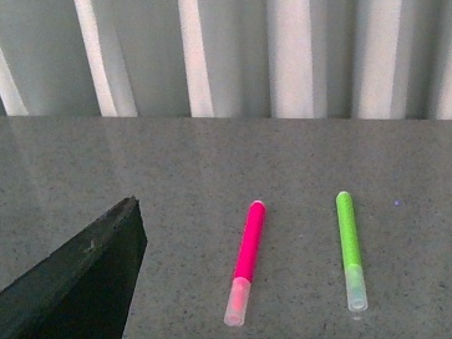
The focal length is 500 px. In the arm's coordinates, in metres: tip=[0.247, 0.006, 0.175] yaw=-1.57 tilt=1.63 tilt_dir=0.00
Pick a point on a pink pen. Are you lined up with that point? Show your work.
Pink pen: pixel (245, 262)
Where the gripper would land, going straight down: below the picture
Offset right in the picture: about -0.061 m
Offset up in the picture: about 0.244 m
Picture right, in the arm's axes = (cos(yaw), sin(yaw)) = (cos(-1.57), sin(-1.57)) = (0.001, -1.000)
Picture up, in the arm's axes = (-sin(yaw), cos(yaw)) = (1.000, 0.001)
Move = offset right * picture right + offset up * picture up = -0.061 * (0.001, -1.000) + 0.244 * (1.000, 0.001) = (0.244, 0.061) m
Goal = tip + move = (0.247, 0.006) + (0.244, 0.061) = (0.491, 0.067) m
Length of the move = sqrt(0.244^2 + 0.061^2) = 0.252 m
Lined up (within 0.02 m)? 0.252 >= 0.02, so no
